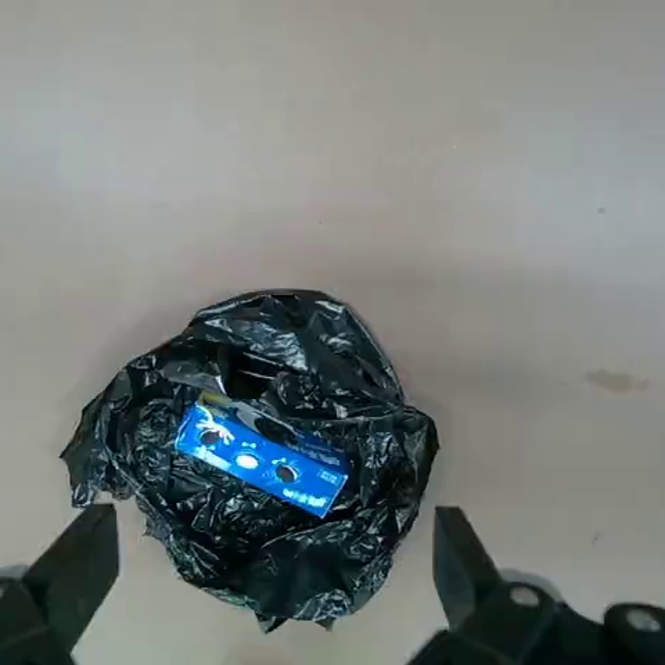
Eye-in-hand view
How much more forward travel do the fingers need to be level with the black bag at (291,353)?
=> around 33.4 centimeters
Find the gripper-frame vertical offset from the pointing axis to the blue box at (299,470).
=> 13.3 centimeters down
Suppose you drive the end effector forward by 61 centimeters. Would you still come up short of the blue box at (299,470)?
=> nope
